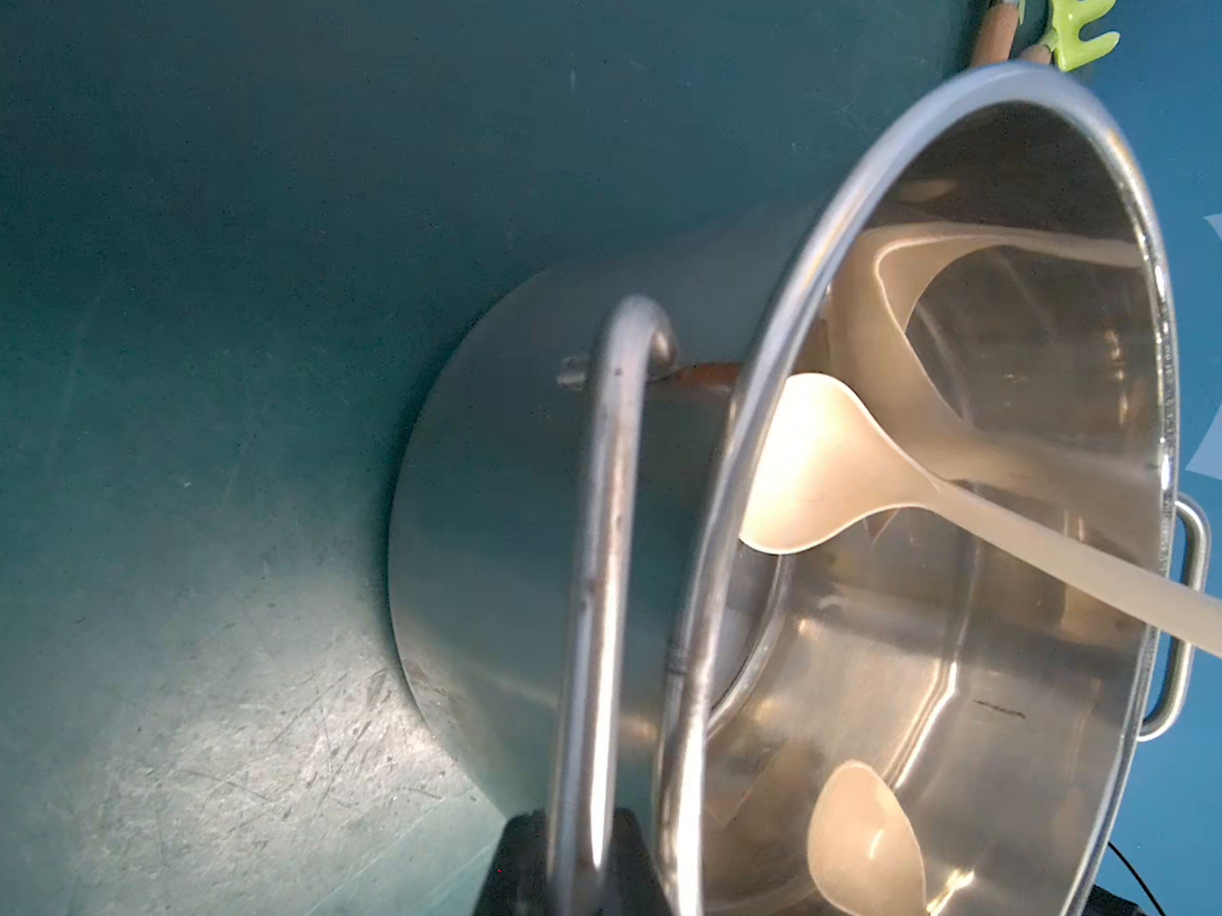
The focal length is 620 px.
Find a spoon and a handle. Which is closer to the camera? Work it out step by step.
Spoon: pixel (867, 864), depth: about 25.1 cm
Handle: pixel (996, 35), depth: about 41.5 cm
Compare the depths: 25.1 < 41.5
Closer: spoon
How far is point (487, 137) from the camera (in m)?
0.237
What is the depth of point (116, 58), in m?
0.174
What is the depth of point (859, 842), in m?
0.258
